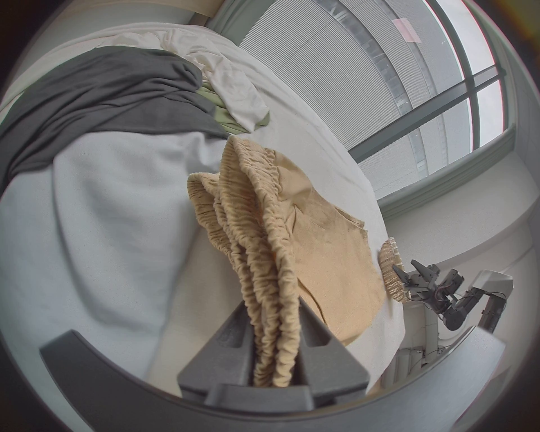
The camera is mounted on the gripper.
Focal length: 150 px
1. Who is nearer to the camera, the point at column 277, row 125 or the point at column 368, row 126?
point at column 277, row 125
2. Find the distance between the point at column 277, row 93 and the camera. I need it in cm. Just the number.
43.4
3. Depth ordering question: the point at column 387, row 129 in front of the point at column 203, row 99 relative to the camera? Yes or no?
No.
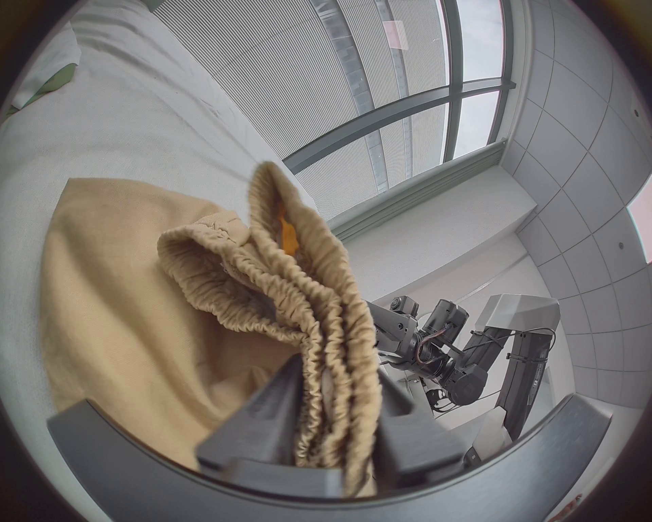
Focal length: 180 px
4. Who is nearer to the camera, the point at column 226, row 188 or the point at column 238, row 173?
point at column 226, row 188
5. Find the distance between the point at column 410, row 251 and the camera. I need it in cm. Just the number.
179.8
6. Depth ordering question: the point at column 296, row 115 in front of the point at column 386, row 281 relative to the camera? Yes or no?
Yes.
